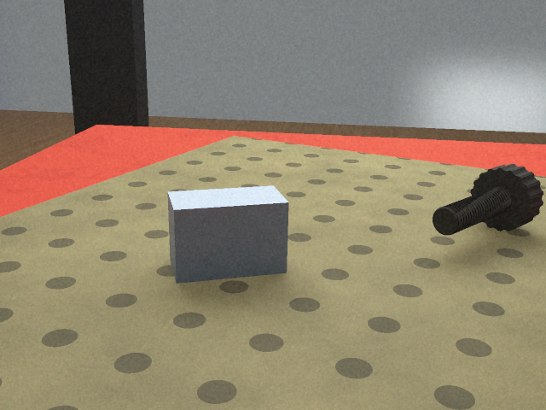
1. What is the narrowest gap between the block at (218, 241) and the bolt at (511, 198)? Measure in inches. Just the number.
4.2
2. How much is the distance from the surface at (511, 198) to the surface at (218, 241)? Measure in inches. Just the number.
8.8
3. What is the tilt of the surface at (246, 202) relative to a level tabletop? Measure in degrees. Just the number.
2
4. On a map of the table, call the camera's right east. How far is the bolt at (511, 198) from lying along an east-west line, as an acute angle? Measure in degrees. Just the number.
43
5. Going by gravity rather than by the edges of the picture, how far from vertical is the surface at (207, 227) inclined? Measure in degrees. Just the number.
0
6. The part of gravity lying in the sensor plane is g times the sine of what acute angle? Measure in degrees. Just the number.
72
